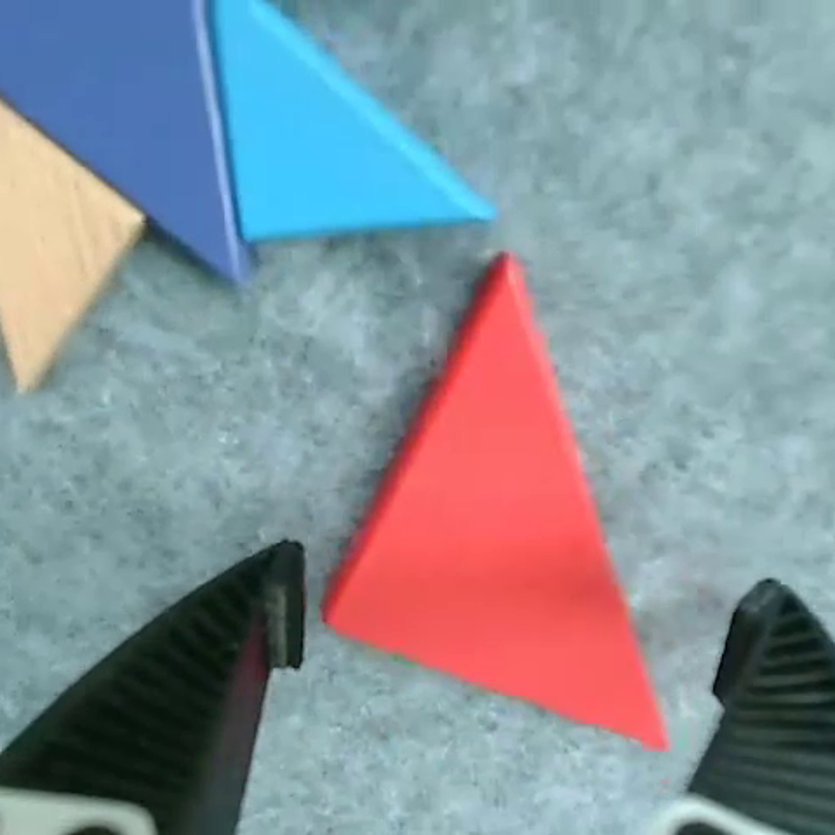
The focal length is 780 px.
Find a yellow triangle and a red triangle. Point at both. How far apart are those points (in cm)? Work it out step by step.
Yellow triangle: at (54, 230), depth ~ 10.8 cm
Red triangle: at (477, 574), depth ~ 13.1 cm
Gap in the image plane ~ 8.1 cm
Depth gap = 13.1 - 10.8 = 2.3 cm
Distance = sqrt(gap in the image plane**2 + depth gap**2) = sqrt(8.1**2 + 2.3**2) = 8.4 cm
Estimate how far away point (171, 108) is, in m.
0.101
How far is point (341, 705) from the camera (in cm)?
15.2
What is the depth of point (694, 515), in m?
0.129
